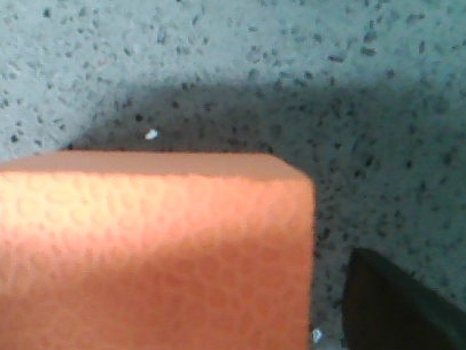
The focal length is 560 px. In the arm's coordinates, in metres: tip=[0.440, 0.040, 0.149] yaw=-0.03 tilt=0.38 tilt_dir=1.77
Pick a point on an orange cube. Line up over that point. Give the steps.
Orange cube: pixel (132, 285)
Where the gripper would land: (174, 297)
Offset right in the picture ≈ -0.004 m
Offset up in the picture ≈ 0.009 m
Picture right, in the arm's axes = (cos(yaw), sin(yaw)) = (cos(-0.03), sin(-0.03)) = (1.000, -0.030)
Picture up, in the arm's axes = (-sin(yaw), cos(yaw)) = (0.030, 1.000)
Move = offset right × picture right + offset up × picture up = -0.004 × (1.000, -0.030) + 0.009 × (0.030, 1.000) = (-0.004, 0.009) m
New position = tip + move = (0.440, 0.040) + (-0.004, 0.009) = (0.436, 0.049) m
Length of the move = √((-0.004)² + 0.009²) = 0.010 m
Lined up before the move (within 0.02 m)? 0.010 < 0.02, so yes
